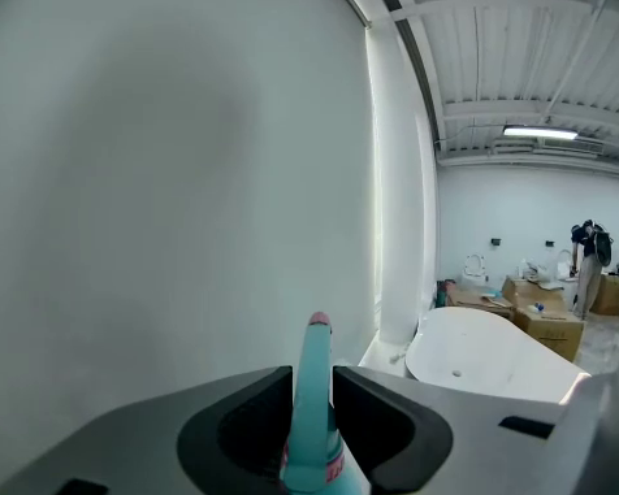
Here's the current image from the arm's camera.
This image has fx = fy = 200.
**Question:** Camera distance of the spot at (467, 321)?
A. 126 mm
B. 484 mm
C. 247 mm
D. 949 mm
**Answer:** D. 949 mm

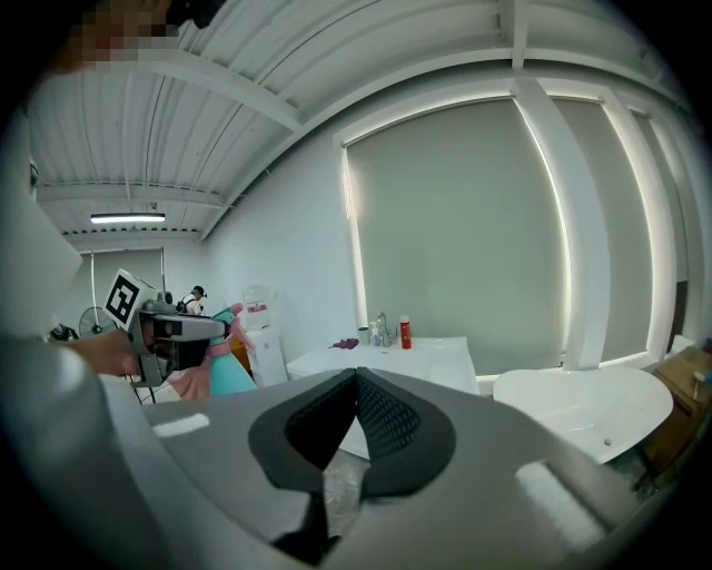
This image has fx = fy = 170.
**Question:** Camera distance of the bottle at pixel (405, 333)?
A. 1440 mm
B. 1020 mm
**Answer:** B. 1020 mm

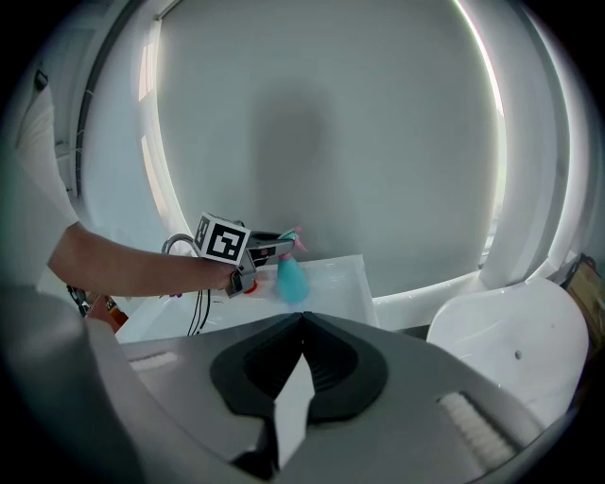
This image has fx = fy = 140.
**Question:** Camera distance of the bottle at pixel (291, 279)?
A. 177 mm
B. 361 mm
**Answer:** B. 361 mm

